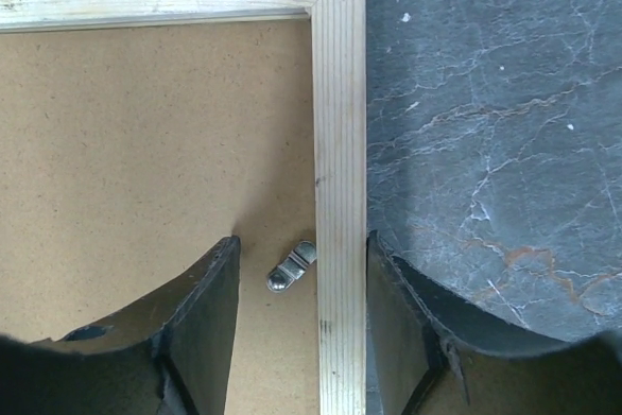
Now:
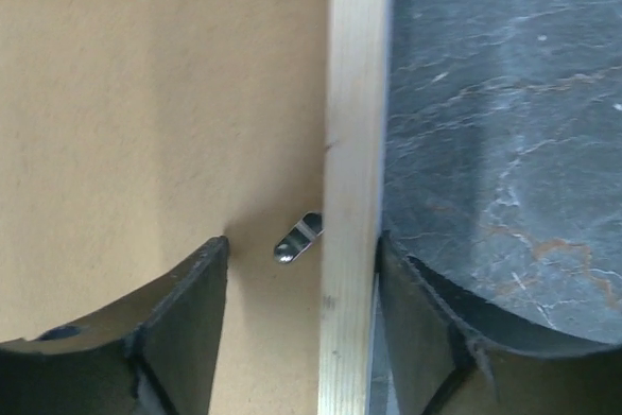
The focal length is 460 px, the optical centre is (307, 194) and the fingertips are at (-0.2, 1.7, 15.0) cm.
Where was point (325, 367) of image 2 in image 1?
[326, 387]
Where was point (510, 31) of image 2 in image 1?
[473, 62]
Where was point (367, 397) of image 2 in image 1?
[365, 409]
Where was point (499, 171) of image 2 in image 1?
[471, 189]
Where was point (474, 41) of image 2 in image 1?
[442, 73]
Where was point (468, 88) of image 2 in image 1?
[439, 115]
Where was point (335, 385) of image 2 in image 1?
[336, 403]
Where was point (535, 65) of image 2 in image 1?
[497, 92]
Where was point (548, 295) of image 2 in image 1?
[519, 297]
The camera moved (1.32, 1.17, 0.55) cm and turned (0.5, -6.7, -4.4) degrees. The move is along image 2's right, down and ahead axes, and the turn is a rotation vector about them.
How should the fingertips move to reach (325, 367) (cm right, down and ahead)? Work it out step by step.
Match in image 1: (326, 387)
Lens distortion: small
Without the rotation = (326, 387) rotated by (-0.5, 6.7, 4.4) degrees = (365, 397)
Shift in x = 365 - 325 = 40 px
Pixels from centre = 365 - 307 = 58 px
Depth = (focal length * move right - pixels from centre * move ahead) / shift = (460 * 1.32 - 58 * 0.55) / 40 = (607.2 - 31.9) / 40 = 575.3 / 40 = 14.4 cm
Right of the camera = (x - centre x) * depth / focal length = (325 - 307) * 14.4 / 460 = 0.6 cm
Down from the camera = (y - centre y) * depth / focal length = (367 - 194) * 14.4 / 460 = 5.4 cm
From the fingertips = (right, down, depth) - fingertips = (0.6, 5.4, 14.4) - (-0.2, 1.7, 15.0) = (0.8, 3.7, -0.6) cm
Between the fingers? no
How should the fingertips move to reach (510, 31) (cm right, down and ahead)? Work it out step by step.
Match in image 1: (473, 62)
Lens distortion: small
Without the rotation = (473, 62) rotated by (-0.5, 6.7, 4.4) degrees = (546, 75)
Shift in y = 75 - 31 = 44 px
Pixels from centre = 75 - 194 = -119 px
Depth = (focal length * move down - pixels from centre * move ahead) / shift = (460 * 1.17 - (-119) * 0.55) / 44 = (538.2 - (-65.45)) / 44 = 603.65 / 44 = 13.7 cm
Right of the camera = (x - centre x) * depth / focal length = (510 - 307) * 13.7 / 460 = 6.0 cm
Down from the camera = (y - centre y) * depth / focal length = (31 - 194) * 13.7 / 460 = -4.9 cm
From the fingertips = (right, down, depth) - fingertips = (6.0, -4.9, 13.7) - (-0.2, 1.7, 15.0) = (6.2, -6.6, -1.3) cm
Between the fingers? no
